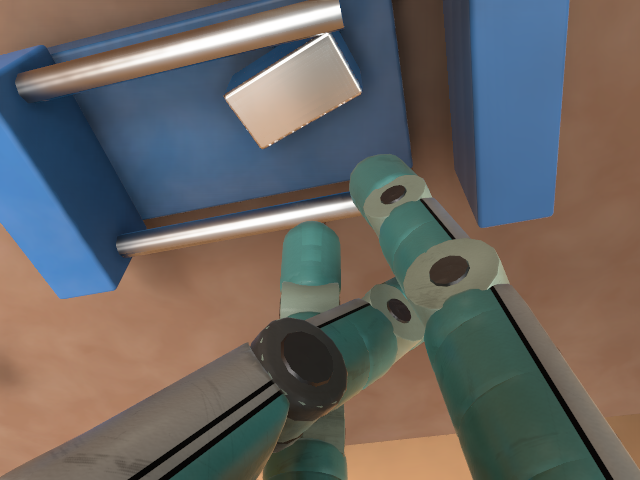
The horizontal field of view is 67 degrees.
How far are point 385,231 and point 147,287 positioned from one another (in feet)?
0.823

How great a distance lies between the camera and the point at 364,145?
0.230m

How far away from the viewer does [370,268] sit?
307 mm

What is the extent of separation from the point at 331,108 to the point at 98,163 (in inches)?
4.54

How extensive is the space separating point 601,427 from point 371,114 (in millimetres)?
183

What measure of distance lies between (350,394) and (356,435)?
1.198 feet

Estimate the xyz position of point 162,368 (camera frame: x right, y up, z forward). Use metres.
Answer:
(-0.122, -0.100, 0.372)

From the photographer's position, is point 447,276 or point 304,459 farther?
point 304,459

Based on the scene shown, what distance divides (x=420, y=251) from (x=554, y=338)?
0.983ft

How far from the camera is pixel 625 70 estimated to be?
0.228 meters

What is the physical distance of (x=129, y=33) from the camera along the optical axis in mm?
203

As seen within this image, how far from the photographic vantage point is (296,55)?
0.180 meters

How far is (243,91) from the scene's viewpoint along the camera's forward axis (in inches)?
7.42

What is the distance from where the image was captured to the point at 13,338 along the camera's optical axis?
13.91 inches

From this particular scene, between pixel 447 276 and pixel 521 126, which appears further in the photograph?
pixel 521 126

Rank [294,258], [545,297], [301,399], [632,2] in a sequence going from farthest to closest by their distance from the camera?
[545,297] → [632,2] → [294,258] → [301,399]

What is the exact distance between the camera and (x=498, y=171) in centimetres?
18.1

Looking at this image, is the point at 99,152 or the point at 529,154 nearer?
the point at 529,154

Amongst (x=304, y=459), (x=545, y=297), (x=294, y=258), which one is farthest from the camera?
(x=545, y=297)

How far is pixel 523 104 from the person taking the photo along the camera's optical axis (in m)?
0.165

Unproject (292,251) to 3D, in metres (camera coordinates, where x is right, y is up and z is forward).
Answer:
(-0.008, -0.003, 0.143)

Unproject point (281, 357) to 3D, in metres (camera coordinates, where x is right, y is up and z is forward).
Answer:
(-0.006, -0.019, 0.079)

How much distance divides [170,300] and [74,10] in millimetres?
182
